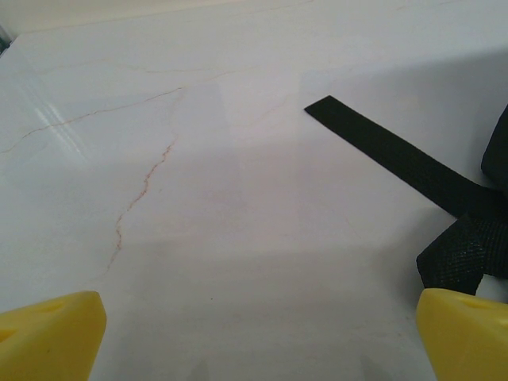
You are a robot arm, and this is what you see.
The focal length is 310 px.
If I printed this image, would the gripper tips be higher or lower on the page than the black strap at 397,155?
Lower.
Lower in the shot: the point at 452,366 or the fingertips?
The point at 452,366.
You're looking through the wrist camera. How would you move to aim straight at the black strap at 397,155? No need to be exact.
86 millimeters right, 4 millimeters up.
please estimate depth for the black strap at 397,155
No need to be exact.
195 millimeters.
